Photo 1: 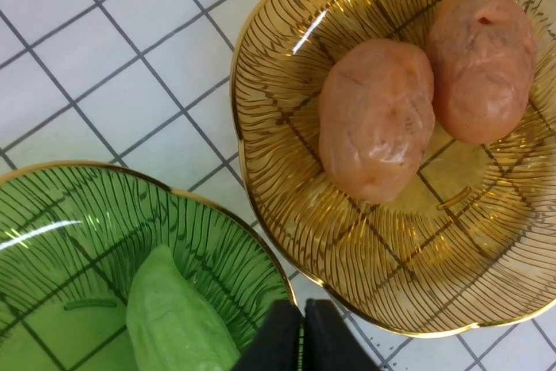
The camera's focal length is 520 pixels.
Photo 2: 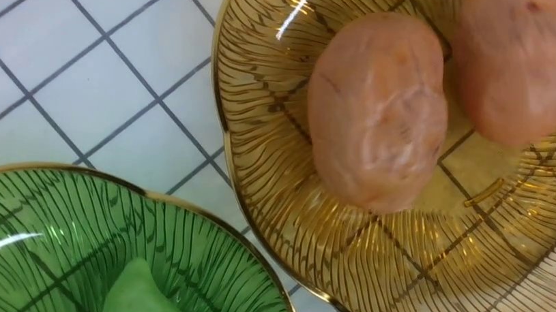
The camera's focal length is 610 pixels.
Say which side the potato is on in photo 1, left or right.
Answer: right
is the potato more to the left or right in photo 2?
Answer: right
